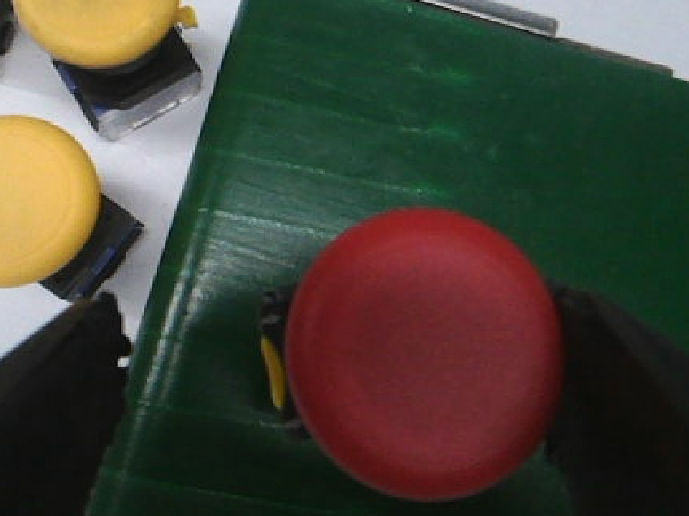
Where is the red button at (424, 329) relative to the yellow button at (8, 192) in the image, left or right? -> right
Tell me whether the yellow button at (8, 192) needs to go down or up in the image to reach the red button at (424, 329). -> down
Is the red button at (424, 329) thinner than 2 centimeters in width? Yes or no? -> no
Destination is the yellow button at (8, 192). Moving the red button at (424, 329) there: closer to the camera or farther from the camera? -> farther
